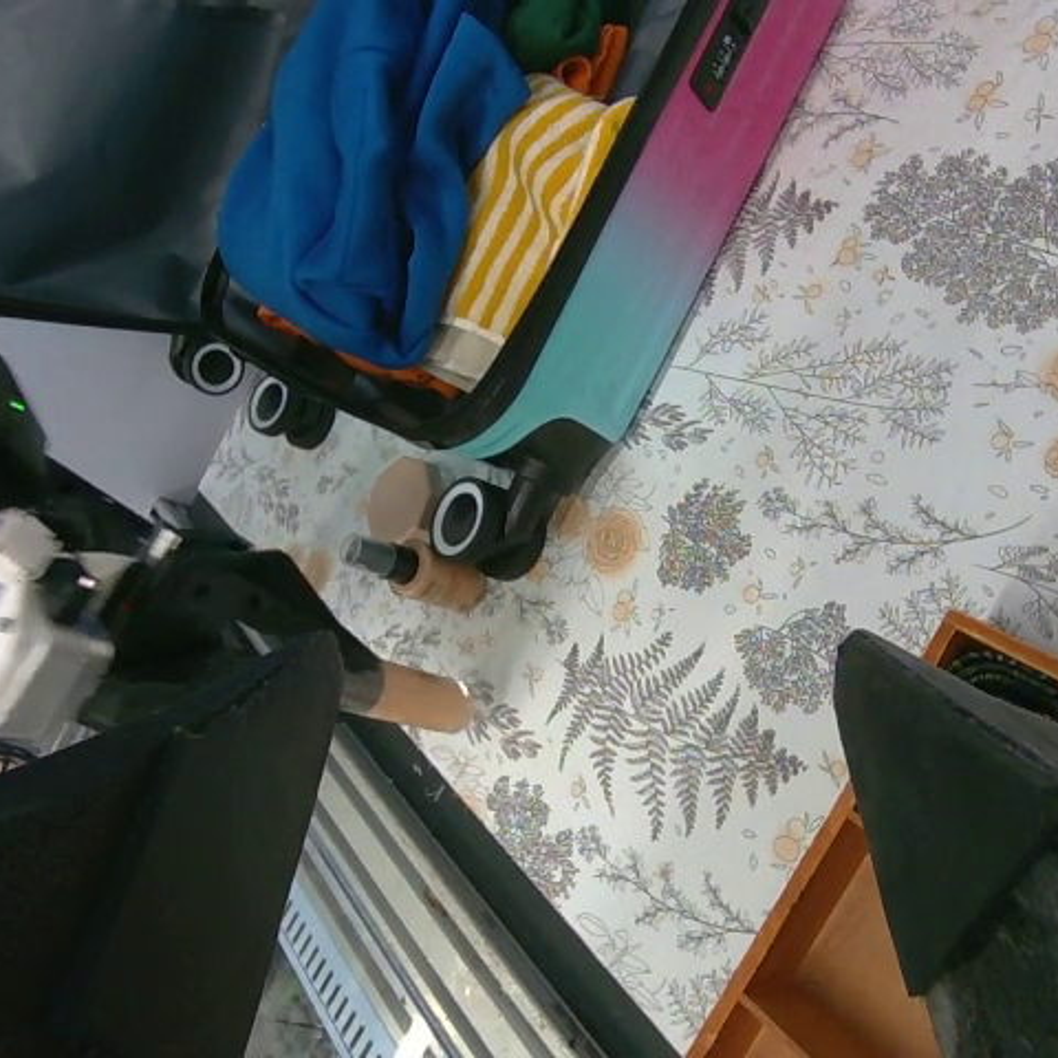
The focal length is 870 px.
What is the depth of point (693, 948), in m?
0.404
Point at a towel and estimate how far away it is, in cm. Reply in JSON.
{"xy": [344, 219], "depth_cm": 47.4}
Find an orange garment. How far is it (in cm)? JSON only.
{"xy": [413, 375], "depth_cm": 55.1}
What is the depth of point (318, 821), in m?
0.596
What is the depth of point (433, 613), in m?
0.583
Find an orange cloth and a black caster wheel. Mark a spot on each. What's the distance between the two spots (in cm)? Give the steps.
Orange cloth: at (594, 76), depth: about 54.6 cm
Black caster wheel: at (472, 512), depth: about 52.8 cm
Difference in the image plane: about 28.9 cm
Depth difference = 54.6 - 52.8 = 1.8 cm
Distance = sqrt(difference in the image plane^2 + depth difference^2) = sqrt(28.9^2 + 1.8^2) = 29.0 cm
